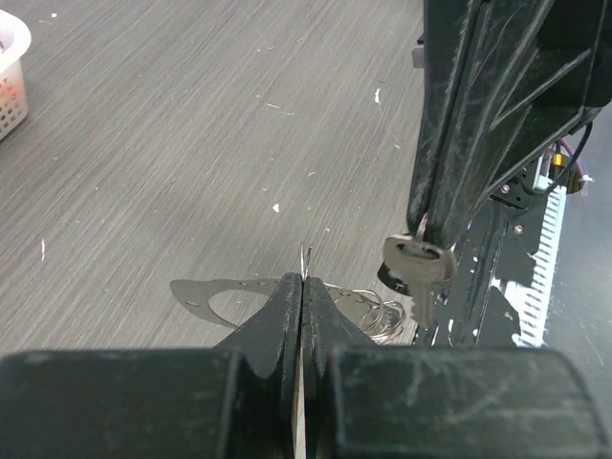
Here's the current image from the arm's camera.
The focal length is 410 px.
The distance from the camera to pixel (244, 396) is 1.7 inches.
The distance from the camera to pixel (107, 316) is 15.3 inches.
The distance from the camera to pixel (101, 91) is 20.2 inches.
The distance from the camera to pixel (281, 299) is 4.5 inches.
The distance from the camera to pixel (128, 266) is 16.3 inches.
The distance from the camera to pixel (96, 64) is 21.0 inches.
